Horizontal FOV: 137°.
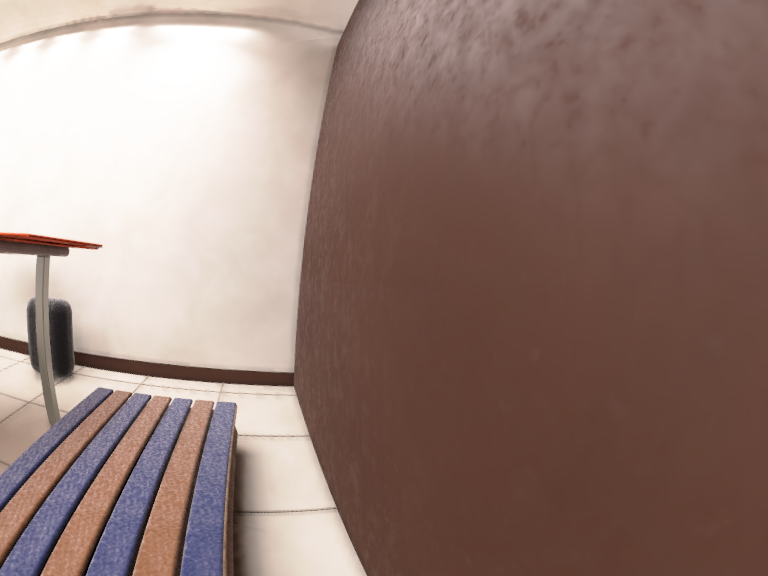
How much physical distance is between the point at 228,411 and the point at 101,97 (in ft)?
7.237

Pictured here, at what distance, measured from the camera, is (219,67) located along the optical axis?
1.586 meters

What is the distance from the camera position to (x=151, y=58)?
4.537 ft

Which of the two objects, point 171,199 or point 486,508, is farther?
point 171,199

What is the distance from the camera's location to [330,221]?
1.170 metres

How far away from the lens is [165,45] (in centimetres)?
140.5

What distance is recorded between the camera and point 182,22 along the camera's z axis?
1417mm

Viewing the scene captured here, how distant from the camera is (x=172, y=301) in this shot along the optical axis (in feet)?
5.309

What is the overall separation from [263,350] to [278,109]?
1.533 meters

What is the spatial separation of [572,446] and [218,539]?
62.7 centimetres

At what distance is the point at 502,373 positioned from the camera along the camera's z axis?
0.297 metres

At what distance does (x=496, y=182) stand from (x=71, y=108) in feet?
8.769

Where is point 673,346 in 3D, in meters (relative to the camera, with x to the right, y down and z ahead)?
(0.184, 0.037, 0.142)

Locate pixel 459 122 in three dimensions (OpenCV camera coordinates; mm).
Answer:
(105, -231, 398)

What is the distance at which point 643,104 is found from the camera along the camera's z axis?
0.155 metres

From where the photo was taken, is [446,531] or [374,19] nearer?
[446,531]

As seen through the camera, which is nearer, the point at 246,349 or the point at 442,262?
the point at 442,262

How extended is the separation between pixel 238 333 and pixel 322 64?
189.1cm

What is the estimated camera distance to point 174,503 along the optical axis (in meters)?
0.479

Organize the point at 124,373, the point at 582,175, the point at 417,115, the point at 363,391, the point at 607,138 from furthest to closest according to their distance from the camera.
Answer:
the point at 124,373 > the point at 363,391 > the point at 417,115 > the point at 582,175 > the point at 607,138

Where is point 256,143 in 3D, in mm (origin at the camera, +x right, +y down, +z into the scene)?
(-789, -894, 1741)

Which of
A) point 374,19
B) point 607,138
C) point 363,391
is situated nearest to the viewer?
point 607,138

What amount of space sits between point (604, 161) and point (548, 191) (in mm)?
65
